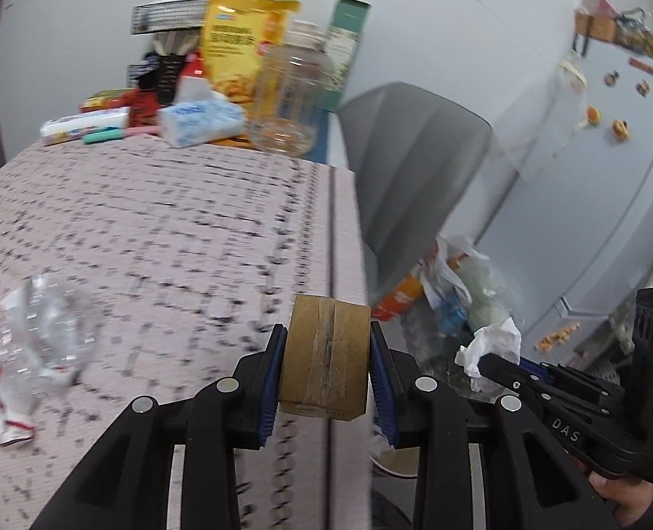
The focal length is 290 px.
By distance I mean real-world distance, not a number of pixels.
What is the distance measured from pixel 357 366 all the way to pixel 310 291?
0.529ft

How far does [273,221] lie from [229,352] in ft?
0.543

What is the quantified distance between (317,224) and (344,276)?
0.081m

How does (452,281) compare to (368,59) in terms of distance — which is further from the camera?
(452,281)

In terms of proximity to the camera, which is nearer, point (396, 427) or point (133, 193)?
point (396, 427)

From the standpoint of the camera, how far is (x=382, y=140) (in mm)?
740

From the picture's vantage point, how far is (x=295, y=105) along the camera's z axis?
0.406 m

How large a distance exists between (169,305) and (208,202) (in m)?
0.150

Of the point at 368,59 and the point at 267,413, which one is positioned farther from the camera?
the point at 368,59

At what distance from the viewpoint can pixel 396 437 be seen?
0.064m

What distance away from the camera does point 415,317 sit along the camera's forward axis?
112.3 centimetres

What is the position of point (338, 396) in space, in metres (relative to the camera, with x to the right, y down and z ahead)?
(0.004, 0.047, 0.095)

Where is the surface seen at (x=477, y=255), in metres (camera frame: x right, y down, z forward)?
(0.531, -0.032, 0.921)

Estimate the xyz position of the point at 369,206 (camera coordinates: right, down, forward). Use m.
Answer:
(0.123, -0.169, 0.818)

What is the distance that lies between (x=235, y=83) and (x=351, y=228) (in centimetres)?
42.3

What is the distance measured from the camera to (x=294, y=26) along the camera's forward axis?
32.6cm

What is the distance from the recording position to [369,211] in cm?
82.1

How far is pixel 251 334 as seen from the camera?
0.701 feet

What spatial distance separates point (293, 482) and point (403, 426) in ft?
0.422

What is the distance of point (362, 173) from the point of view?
800mm

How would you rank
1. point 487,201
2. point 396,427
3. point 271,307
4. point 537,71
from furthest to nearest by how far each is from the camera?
point 487,201 > point 537,71 > point 271,307 > point 396,427

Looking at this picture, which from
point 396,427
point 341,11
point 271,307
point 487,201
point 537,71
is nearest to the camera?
point 396,427

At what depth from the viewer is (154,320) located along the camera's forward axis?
19.5 cm
